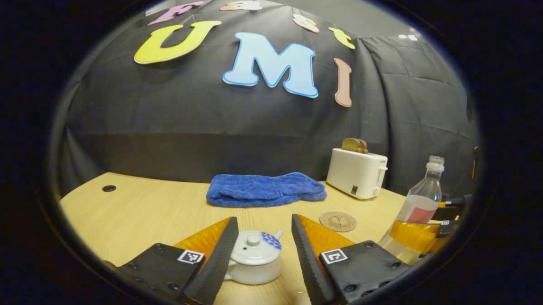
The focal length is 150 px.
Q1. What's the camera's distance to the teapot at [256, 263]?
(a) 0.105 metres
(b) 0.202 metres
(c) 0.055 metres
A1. a

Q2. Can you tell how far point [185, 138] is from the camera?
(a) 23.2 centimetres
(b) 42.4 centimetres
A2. b

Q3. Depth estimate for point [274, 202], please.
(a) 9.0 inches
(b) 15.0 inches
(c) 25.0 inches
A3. b

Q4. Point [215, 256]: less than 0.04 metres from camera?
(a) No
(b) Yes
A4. a

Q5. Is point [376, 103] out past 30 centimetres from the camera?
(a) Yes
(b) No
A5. a

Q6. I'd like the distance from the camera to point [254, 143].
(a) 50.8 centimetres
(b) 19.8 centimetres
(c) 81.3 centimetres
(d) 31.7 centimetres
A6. a

